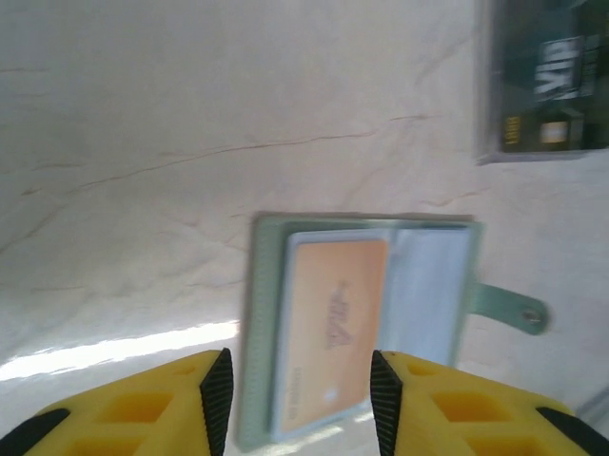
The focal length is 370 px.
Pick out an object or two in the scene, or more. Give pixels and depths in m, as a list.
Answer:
- rack [541,154]: 0.213 m

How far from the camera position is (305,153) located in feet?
0.512

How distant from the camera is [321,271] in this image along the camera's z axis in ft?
0.564

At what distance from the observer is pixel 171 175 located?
0.415 ft

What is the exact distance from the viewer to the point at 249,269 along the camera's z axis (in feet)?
0.494

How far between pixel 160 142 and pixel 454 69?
0.529 ft

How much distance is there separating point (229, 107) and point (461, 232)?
6.53 inches

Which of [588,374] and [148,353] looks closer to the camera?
[148,353]

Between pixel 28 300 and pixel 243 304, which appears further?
pixel 243 304

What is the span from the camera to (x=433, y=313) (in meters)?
0.231

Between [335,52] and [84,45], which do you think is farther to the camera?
[335,52]

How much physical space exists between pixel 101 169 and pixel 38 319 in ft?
0.162

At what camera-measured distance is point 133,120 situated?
0.383 ft

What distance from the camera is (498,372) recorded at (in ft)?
0.985

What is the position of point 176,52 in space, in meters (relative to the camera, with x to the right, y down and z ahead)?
(-0.040, -0.057, 0.120)

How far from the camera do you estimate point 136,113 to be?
0.117 metres

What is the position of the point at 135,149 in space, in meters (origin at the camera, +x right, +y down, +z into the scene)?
(-0.052, -0.025, 0.119)

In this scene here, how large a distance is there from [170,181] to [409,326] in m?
0.161
